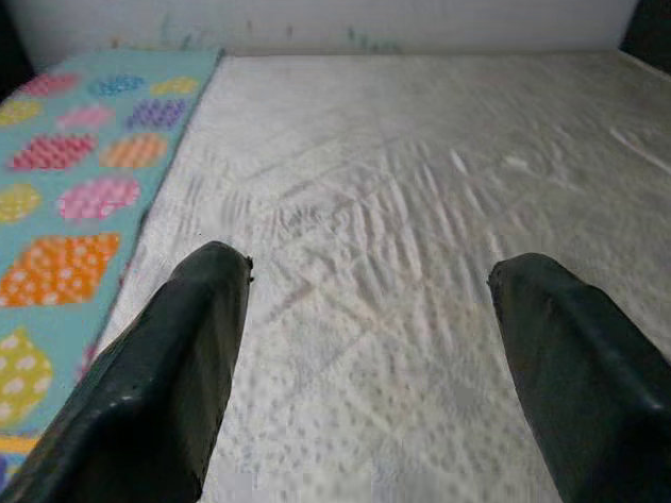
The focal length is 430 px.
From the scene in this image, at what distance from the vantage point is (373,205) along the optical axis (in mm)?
693

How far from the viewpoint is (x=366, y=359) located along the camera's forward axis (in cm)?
47.2

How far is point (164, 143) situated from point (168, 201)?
0.679 feet

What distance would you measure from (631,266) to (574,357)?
0.640m

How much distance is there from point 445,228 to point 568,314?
0.593m

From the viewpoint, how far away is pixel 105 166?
30.77 inches

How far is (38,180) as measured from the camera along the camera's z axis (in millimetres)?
744

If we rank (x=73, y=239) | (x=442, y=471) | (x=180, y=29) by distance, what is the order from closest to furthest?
(x=442, y=471), (x=73, y=239), (x=180, y=29)

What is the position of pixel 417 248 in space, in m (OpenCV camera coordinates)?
(0.116, -0.005, 0.615)

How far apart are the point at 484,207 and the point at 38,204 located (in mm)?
710

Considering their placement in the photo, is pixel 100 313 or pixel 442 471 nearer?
pixel 442 471

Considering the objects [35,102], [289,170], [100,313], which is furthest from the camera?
[35,102]

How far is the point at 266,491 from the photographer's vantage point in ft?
1.222

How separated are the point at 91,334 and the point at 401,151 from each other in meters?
0.596

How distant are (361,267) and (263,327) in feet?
0.511

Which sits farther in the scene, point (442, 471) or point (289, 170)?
point (289, 170)

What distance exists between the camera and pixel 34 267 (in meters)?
0.583

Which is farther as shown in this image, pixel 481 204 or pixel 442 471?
pixel 481 204

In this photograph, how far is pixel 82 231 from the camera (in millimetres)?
642

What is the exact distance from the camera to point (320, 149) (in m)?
0.833

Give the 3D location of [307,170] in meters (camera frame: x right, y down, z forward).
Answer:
(-0.049, -0.144, 0.775)

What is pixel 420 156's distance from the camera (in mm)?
815

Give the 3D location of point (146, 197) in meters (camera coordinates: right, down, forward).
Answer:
(-0.308, -0.088, 0.707)
